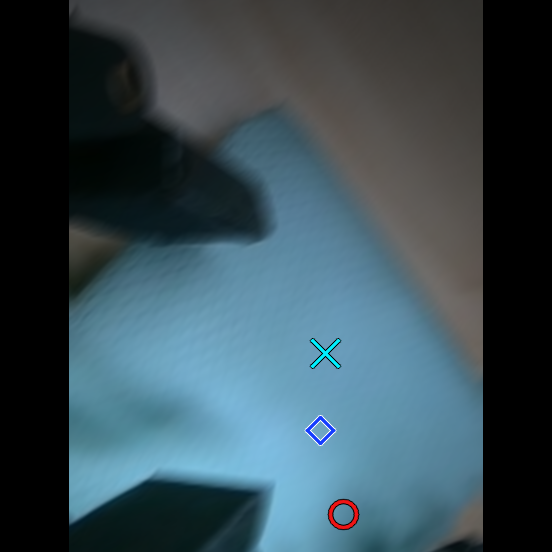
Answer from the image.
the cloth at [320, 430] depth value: 14.1 cm
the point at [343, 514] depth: 14.9 cm
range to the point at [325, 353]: 13.7 cm
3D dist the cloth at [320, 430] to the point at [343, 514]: 2.8 cm
